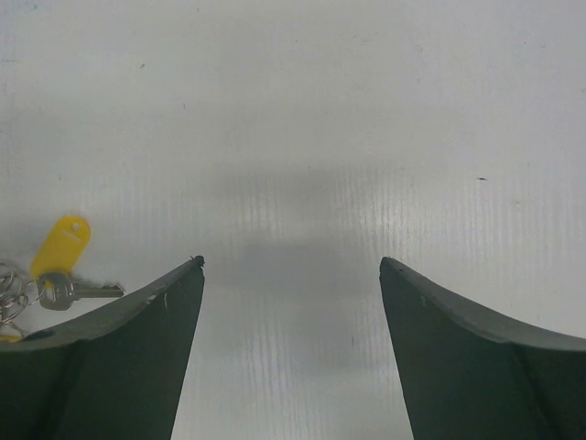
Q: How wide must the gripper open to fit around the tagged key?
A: about 2.3 cm
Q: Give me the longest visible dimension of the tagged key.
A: about 4.1 cm
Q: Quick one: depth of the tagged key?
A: about 21.9 cm
